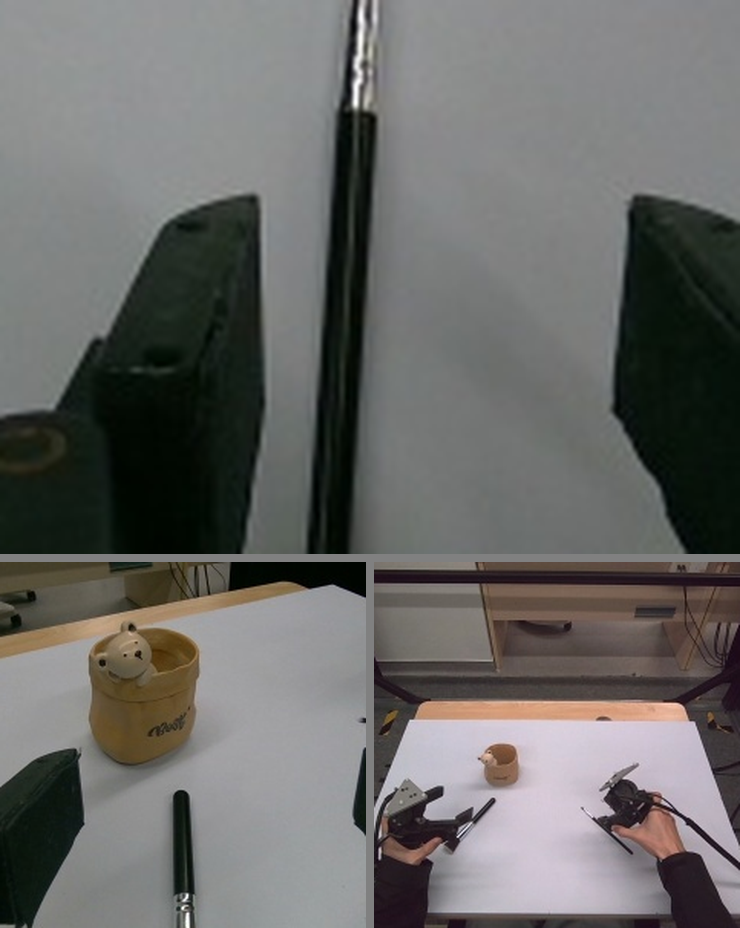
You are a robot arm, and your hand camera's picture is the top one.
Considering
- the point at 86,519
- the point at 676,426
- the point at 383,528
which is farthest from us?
the point at 383,528

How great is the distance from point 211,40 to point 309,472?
65 millimetres

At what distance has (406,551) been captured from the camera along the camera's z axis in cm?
14.3

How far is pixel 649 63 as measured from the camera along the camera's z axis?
151mm

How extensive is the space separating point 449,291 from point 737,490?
7.1 cm

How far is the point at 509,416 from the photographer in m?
0.145

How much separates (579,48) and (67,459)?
0.353 feet

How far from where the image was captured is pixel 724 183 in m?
0.150

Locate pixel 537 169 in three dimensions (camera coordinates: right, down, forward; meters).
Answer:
(0.025, -0.016, 0.149)

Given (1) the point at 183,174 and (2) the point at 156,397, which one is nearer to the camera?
(2) the point at 156,397

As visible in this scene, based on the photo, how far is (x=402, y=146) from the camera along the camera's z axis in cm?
14.8

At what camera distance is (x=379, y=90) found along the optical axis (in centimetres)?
14.9

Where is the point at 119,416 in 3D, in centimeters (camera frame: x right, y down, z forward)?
(-1.8, 1.0, 7.3)

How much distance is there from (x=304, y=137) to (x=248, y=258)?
0.191 ft

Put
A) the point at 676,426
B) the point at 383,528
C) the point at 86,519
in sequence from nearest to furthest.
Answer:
1. the point at 86,519
2. the point at 676,426
3. the point at 383,528

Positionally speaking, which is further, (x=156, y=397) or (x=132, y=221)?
(x=132, y=221)

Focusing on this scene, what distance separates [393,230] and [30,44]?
0.061 metres

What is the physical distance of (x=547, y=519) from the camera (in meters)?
0.144

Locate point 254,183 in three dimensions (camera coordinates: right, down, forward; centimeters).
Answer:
(-1.7, -1.4, 14.7)

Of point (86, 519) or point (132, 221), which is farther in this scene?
point (132, 221)

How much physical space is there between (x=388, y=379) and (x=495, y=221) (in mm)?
28

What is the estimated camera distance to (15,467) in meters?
0.067

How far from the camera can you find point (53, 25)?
14.8cm
